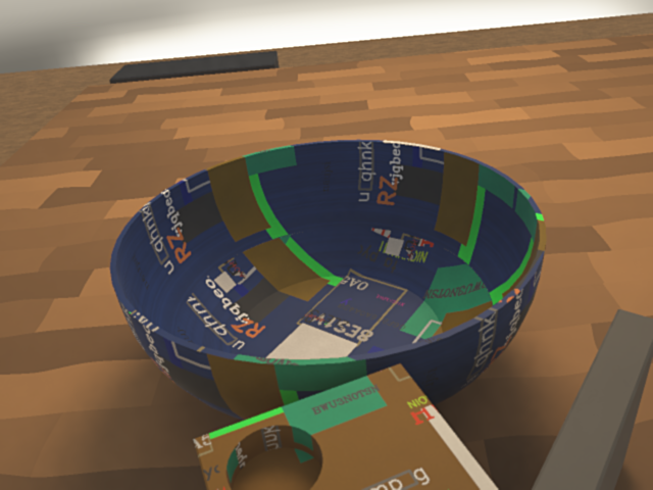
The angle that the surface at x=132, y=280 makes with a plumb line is 8°.
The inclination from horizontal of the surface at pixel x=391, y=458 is 0°.
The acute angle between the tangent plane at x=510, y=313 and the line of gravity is 2°.
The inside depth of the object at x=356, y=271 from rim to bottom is 2.8 inches.
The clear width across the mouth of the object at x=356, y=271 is 7.5 inches.
